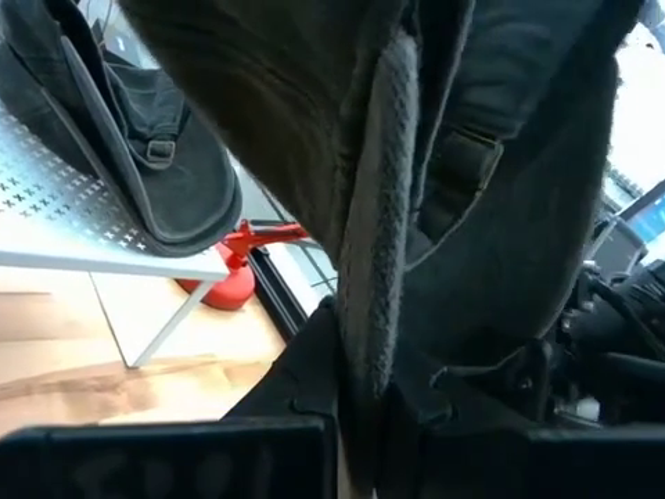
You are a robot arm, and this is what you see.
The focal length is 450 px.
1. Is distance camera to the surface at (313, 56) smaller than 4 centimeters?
No.
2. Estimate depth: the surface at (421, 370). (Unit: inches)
2.9 inches.
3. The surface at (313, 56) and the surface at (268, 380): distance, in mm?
60 millimeters.
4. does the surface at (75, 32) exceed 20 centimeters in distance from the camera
Yes.
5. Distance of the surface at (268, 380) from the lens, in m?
0.069 meters.
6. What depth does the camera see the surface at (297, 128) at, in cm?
10.1 centimeters.
